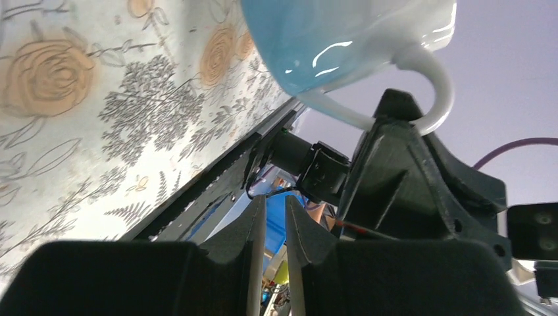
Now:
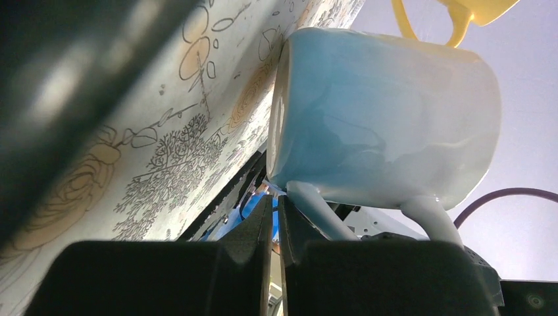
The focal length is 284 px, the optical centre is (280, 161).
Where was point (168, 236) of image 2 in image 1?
[163, 181]
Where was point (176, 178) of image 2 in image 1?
[154, 114]
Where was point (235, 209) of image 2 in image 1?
[243, 190]
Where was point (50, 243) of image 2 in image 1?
[51, 118]
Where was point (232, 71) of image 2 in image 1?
[185, 23]
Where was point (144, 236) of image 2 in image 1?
[135, 164]
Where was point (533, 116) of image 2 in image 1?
[544, 81]
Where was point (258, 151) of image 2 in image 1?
[256, 131]
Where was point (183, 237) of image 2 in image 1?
[185, 197]
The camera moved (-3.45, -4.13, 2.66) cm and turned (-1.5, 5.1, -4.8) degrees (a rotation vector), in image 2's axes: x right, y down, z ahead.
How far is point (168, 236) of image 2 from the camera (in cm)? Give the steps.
Match in image 1: (163, 181)
Lens distortion: small
With the camera's turn undone = (163, 181) rotated by (1.5, -5.1, 4.8) degrees = (131, 163)
Disparity in y = 163 − 236 = -73 px
Pixels from centre = 163 − 161 = 2 px
Depth = (focal length × move down − pixels from centre × move ahead) / disparity = (284 × (-4.13) − 2 × 2.66) / (-73) = (-1172.92 − 5.32) / (-73) = -1178.24 / (-73) = 16.1 cm
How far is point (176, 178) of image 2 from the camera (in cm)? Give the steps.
Match in image 1: (154, 114)
Lens distortion: small
With the camera's turn undone = (154, 114) rotated by (1.5, -5.1, 4.8) degrees = (127, 92)
Disparity in y = 92 − 178 = -86 px
Pixels from centre = 92 − 161 = -69 px
Depth = (focal length × move down − pixels from centre × move ahead) / disparity = (284 × (-4.13) − (-69) × 2.66) / (-86) = (-1172.92 − (-183.54)) / (-86) = -989.38 / (-86) = 11.5 cm
